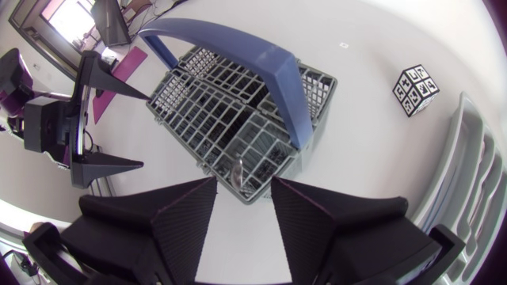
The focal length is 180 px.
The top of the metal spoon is 0.133 meters above the tabletop.
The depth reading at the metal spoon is 0.142 meters.
